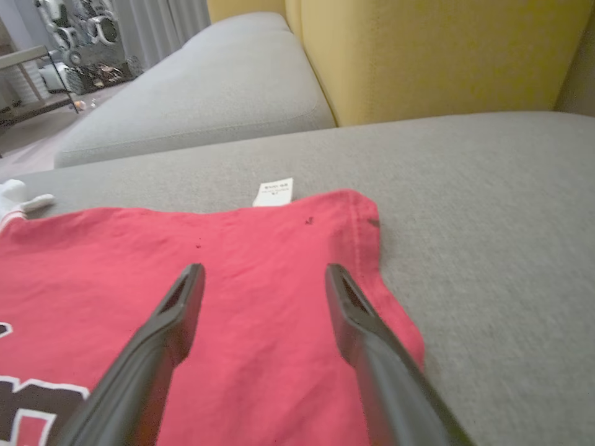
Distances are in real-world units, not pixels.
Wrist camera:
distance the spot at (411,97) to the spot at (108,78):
319 centimetres
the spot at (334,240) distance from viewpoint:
17 centimetres
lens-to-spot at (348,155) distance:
30 centimetres
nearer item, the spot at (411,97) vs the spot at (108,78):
the spot at (411,97)
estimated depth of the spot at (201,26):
314 centimetres
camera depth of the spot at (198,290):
10 centimetres
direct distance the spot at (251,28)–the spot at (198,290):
175 centimetres
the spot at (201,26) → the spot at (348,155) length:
359 centimetres
